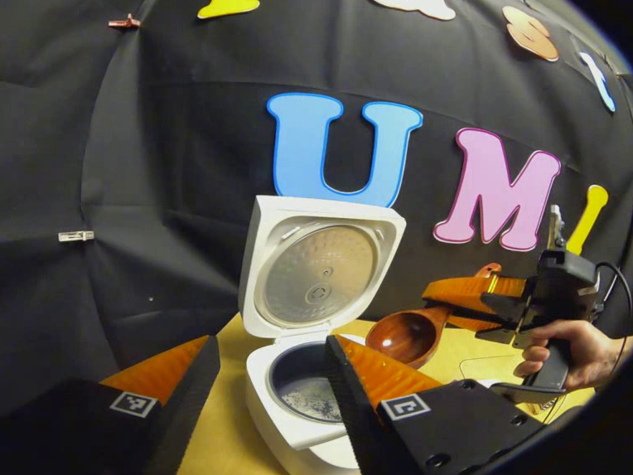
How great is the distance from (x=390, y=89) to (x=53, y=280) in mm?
926

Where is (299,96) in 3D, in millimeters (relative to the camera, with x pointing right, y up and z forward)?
(-26, 342, 495)

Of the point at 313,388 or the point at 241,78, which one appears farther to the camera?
the point at 241,78

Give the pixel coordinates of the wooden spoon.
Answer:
[408,336]

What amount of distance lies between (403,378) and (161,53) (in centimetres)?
84.8

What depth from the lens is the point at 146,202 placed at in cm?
60.4

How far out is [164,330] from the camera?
69.4cm

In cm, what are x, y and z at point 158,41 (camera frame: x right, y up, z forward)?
(-40.8, 61.6, 43.8)

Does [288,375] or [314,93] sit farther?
[314,93]

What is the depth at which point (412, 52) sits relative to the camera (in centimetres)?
43.1

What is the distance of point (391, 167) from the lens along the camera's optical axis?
0.54 m

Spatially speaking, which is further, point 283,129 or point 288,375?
point 283,129

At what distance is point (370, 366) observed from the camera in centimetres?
11.0

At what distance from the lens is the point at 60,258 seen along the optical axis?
0.41 metres

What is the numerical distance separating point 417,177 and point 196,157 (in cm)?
52.5

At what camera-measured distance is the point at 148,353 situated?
64.8cm

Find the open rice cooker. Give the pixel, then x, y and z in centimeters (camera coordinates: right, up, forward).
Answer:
[297, 413], at (-1.2, -24.4, 25.8)

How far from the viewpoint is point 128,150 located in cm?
53.1

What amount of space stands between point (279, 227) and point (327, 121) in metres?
0.35
